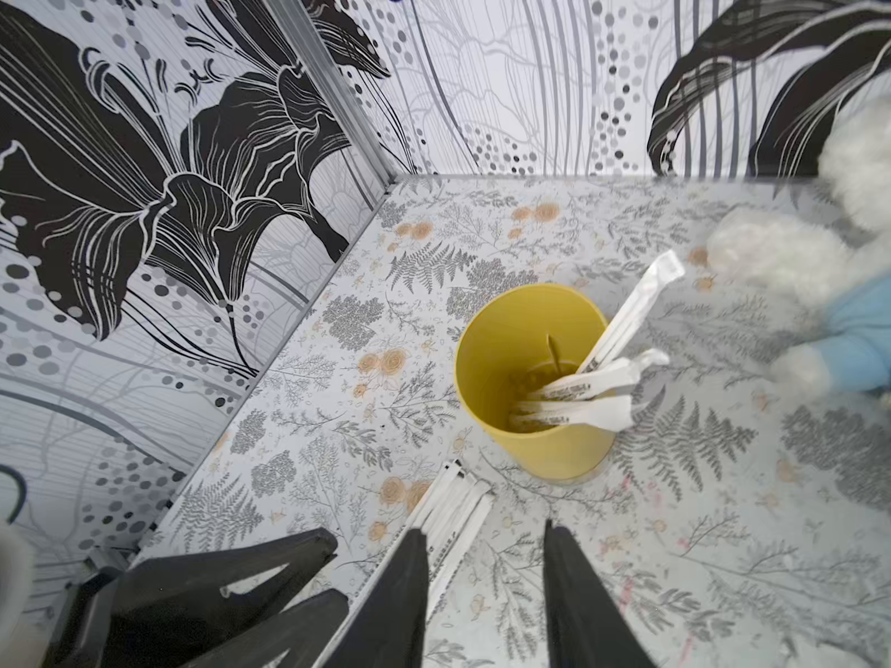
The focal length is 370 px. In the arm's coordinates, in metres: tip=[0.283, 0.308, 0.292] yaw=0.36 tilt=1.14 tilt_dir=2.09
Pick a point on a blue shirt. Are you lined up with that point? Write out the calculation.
Blue shirt: pixel (879, 325)
Where the gripper would land if lowered vertically: (602, 609)
Gap right in the picture ≈ 0.239 m
Gap up in the picture ≈ 0.159 m
Picture right, in the arm's axes = (cos(yaw), sin(yaw)) = (cos(0.36), sin(0.36)) = (0.936, 0.352)
Picture up, in the arm's axes = (-sin(yaw), cos(yaw)) = (-0.352, 0.936)
Move = gap right × picture right + gap up × picture up = 0.239 × (0.936, 0.352) + 0.159 × (-0.352, 0.936) = (0.168, 0.233) m
New position = tip + move = (0.283, 0.308) + (0.168, 0.233) = (0.451, 0.541) m
Distance to move = √(0.168² + 0.233²) = 0.287 m
Lined up (within 0.02 m)? 0.287 ≥ 0.02, so no
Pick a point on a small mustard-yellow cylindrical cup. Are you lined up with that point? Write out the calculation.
Small mustard-yellow cylindrical cup: pixel (504, 349)
Where the gripper would land if lowered vertically: (602, 609)
Gap right in the picture ≈ -0.042 m
Gap up in the picture ≈ 0.172 m
Picture right, in the arm's axes = (cos(yaw), sin(yaw)) = (cos(0.36), sin(0.36)) = (0.936, 0.352)
Picture up, in the arm's axes = (-sin(yaw), cos(yaw)) = (-0.352, 0.936)
Move = gap right × picture right + gap up × picture up = -0.042 × (0.936, 0.352) + 0.172 × (-0.352, 0.936) = (-0.100, 0.146) m
New position = tip + move = (0.283, 0.308) + (-0.100, 0.146) = (0.183, 0.454) m
Distance to move = √((-0.100)² + 0.146²) = 0.177 m
Lined up (within 0.02 m)? 0.177 ≥ 0.02, so no
